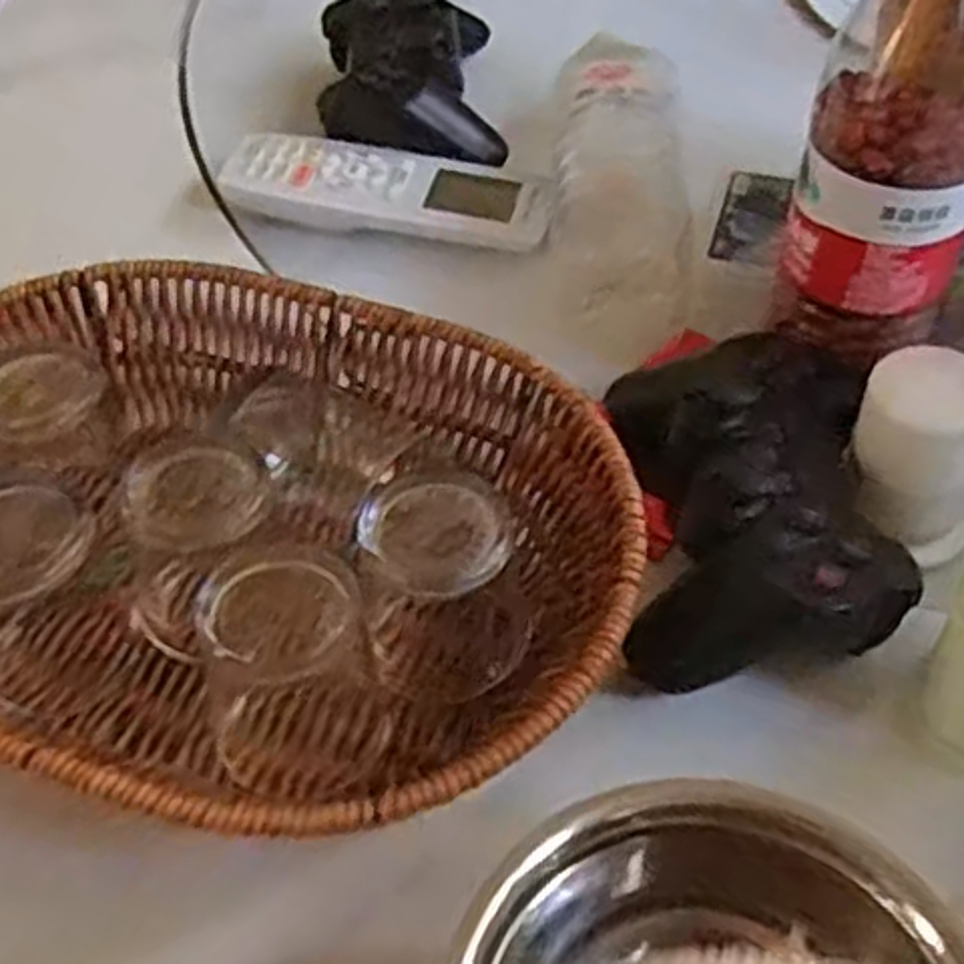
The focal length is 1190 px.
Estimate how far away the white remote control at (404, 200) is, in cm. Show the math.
Opposite edges: (220, 169), (550, 223)
Real size across the view ≈ 16.2 cm
Size in pixels = √((550 − 220)² + (223 − 169)²) = 334 px
Distance = focal length × real size ÷ size in pixels = 1190 × 16.2 ÷ 334 = 57.7 cm
